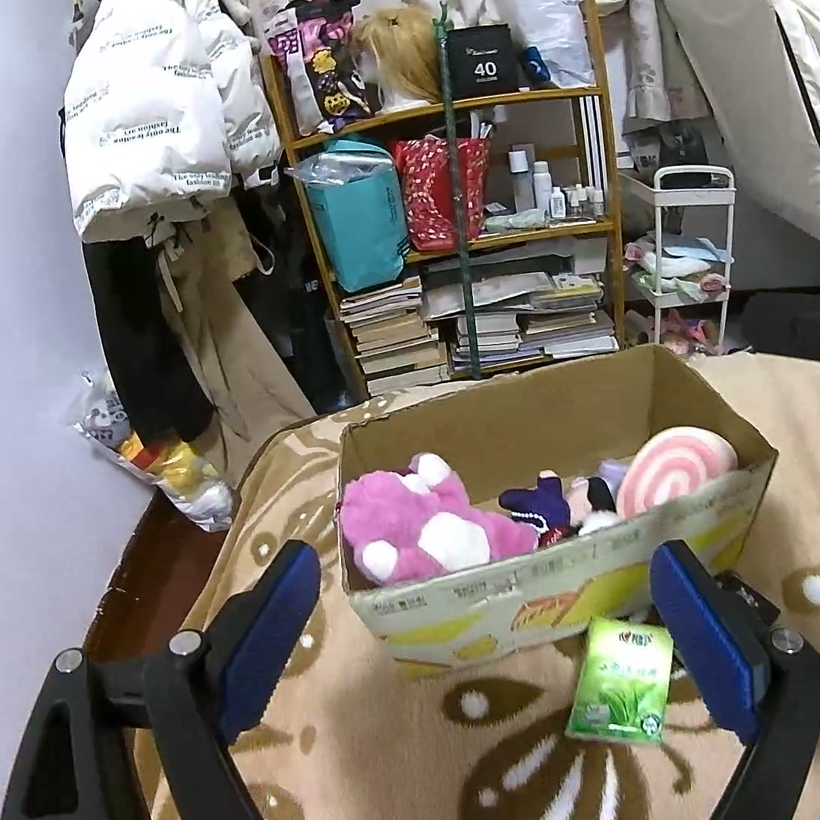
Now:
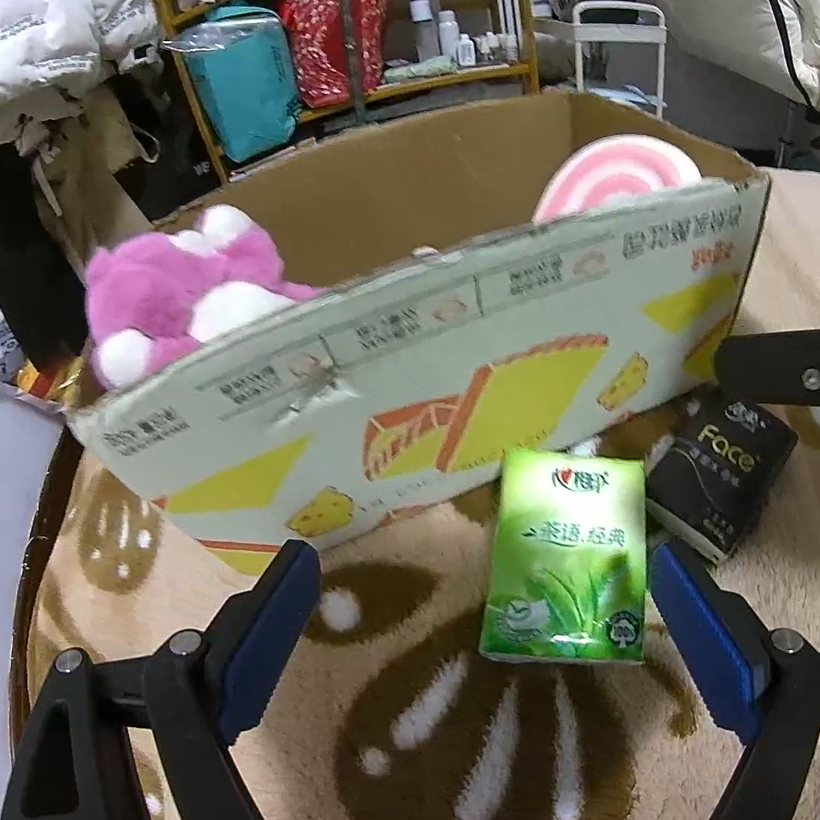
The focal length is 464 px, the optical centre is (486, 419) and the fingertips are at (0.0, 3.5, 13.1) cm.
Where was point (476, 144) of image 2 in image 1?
[585, 391]
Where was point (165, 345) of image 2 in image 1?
[405, 553]
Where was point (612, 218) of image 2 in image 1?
[670, 506]
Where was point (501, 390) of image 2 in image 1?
[596, 587]
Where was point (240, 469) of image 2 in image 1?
[442, 624]
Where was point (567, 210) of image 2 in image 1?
[643, 484]
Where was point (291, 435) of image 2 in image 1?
[478, 610]
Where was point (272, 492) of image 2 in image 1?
[454, 636]
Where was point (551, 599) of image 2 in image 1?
[611, 704]
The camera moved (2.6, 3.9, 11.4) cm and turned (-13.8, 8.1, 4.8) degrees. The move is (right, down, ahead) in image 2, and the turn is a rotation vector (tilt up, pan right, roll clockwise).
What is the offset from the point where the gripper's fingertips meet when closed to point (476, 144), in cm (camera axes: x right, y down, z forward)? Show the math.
Same point in image 1: (585, 391)
Lens distortion: too large to triangulate
Estimated depth ~ 21.8 cm
Right of the camera ~ -0.5 cm
Down from the camera ~ -14.8 cm
From the fingertips = (right, down, depth) - fingertips = (-0.5, -14.8, 21.8) - (0.0, 3.5, 13.1) = (-0.5, -18.3, 8.7) cm
If I closed now, would that point be between the fingertips? no
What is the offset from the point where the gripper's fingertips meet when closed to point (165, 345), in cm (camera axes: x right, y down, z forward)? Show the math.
Same point in image 1: (405, 553)
Lens distortion: too large to triangulate
Estimated depth ~ 11.1 cm
Right of the camera ~ -9.4 cm
Down from the camera ~ -2.2 cm
From the fingertips = (right, down, depth) - fingertips = (-9.4, -2.2, 11.1) - (0.0, 3.5, 13.1) = (-9.4, -5.7, -2.0) cm
If I closed now, would that point be between the fingertips? no
